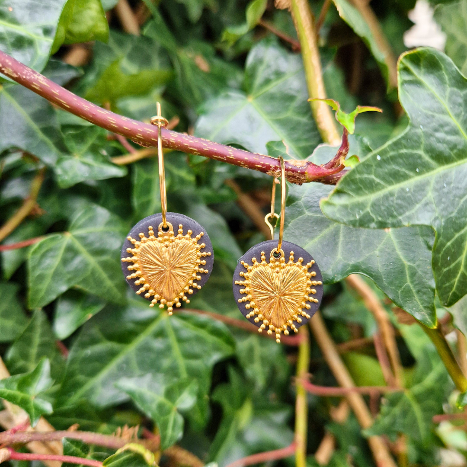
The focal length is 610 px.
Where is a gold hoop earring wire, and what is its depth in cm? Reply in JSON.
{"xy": [160, 159], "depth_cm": 11.6}
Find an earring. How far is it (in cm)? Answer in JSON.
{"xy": [166, 250], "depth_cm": 11.9}
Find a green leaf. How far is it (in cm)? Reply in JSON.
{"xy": [143, 352], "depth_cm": 15.5}
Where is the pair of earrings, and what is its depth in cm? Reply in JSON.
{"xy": [194, 259], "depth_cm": 12.0}
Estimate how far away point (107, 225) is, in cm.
14.5
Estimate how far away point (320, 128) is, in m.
0.146
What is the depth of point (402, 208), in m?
0.106
